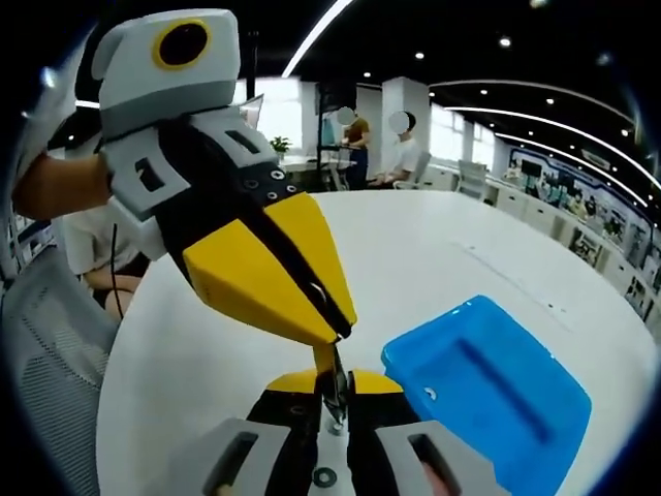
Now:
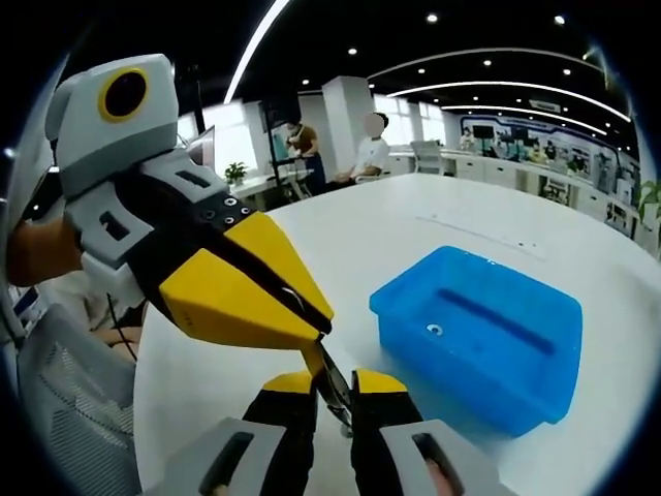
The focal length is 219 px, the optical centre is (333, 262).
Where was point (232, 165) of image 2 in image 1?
[277, 139]
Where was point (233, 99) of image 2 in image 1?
[292, 75]
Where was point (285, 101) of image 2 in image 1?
[342, 89]
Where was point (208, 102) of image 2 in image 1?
[264, 72]
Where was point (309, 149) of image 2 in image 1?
[357, 140]
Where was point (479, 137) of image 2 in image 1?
[526, 173]
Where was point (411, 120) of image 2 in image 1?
[463, 138]
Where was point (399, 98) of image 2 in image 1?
[456, 113]
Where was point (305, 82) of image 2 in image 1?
[366, 74]
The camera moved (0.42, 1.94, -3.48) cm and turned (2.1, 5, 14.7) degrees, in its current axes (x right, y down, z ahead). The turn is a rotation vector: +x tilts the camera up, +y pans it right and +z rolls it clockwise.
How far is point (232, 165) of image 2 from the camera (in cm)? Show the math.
In image 1: (277, 139)
Lens distortion: too large to triangulate
Depth ~ 305.2 cm
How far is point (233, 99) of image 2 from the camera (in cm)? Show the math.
In image 1: (292, 75)
Lens distortion: too large to triangulate
Depth ~ 315.2 cm
